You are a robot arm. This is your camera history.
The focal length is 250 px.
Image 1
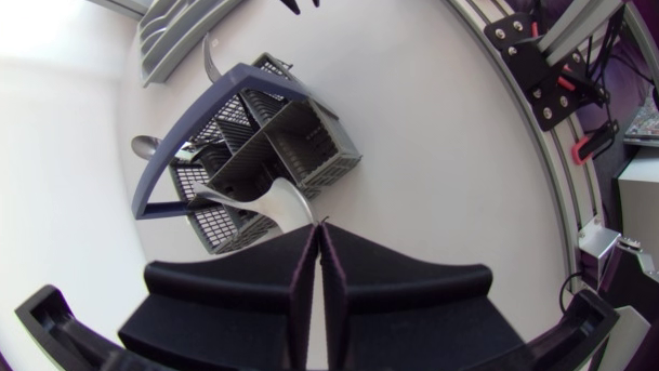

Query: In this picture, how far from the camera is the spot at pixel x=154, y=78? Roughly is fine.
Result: Somewhere near 43 cm.
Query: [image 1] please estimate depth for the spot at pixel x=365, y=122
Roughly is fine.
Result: 33 cm from the camera.
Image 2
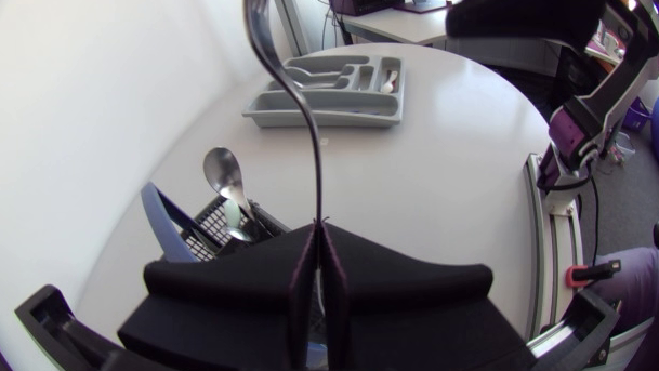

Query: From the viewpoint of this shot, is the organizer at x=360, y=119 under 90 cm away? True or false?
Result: true
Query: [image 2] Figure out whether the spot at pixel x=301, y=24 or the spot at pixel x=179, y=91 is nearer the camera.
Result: Closer: the spot at pixel x=179, y=91
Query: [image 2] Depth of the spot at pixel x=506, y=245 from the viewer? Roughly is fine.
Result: The spot at pixel x=506, y=245 sits about 28 cm away.
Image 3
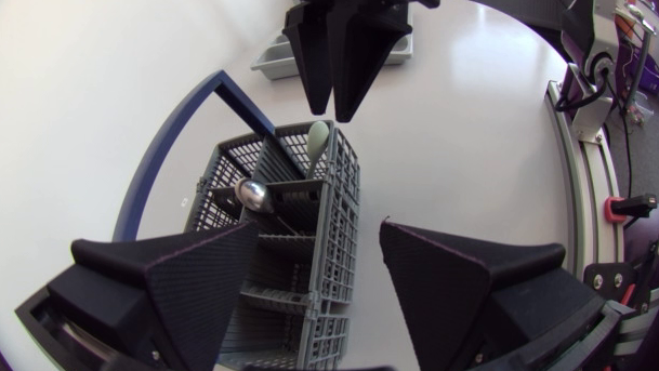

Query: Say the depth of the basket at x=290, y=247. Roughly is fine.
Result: Approximately 21 cm.
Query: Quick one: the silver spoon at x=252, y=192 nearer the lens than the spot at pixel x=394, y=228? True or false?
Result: false
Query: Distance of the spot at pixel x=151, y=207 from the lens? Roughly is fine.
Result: 46 cm, roughly.
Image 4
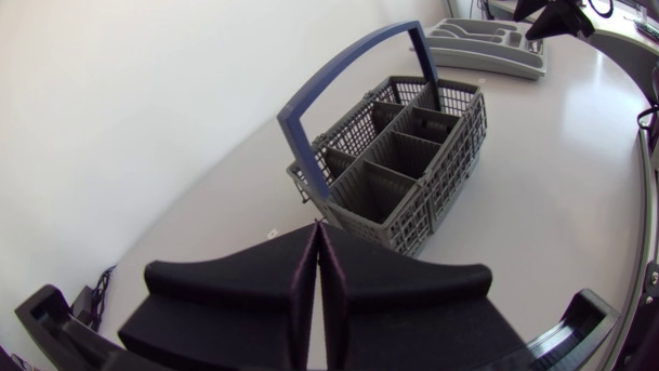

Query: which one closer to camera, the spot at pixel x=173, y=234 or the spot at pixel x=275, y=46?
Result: Pretty sure it's the spot at pixel x=173, y=234.
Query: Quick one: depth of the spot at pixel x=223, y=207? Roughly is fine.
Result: Its depth is about 50 cm.
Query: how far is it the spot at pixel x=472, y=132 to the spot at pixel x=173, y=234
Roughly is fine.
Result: Best guess: 65 cm.
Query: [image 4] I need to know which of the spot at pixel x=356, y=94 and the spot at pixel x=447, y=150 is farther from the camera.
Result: I'd go with the spot at pixel x=356, y=94.
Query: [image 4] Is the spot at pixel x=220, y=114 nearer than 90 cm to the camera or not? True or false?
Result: true
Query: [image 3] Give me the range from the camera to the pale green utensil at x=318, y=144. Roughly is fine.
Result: Around 21 cm.
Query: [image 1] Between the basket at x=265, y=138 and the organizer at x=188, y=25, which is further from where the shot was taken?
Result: The farther one is the organizer.
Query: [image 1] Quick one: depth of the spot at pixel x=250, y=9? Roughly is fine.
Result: Approximately 38 cm.
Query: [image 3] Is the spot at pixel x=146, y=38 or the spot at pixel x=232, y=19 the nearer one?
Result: Looks like the spot at pixel x=146, y=38.
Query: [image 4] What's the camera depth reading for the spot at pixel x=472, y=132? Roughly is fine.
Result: 25 cm from the camera.
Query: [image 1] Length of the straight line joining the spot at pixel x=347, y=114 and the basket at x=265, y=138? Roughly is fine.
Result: approx 13 cm
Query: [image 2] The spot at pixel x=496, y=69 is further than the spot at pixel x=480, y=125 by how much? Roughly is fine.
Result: The spot at pixel x=496, y=69 is farther by 124 cm.
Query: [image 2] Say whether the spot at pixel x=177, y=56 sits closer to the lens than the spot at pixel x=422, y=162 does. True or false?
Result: false
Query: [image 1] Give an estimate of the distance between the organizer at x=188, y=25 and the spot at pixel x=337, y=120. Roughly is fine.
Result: The distance is about 45 cm.
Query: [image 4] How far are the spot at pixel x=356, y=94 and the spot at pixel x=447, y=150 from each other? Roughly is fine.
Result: ~43 cm
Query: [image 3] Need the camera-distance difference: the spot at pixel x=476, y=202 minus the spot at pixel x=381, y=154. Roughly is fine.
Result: Just about -8 cm.
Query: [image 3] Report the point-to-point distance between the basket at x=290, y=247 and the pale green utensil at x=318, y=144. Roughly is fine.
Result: Approximately 9 cm.
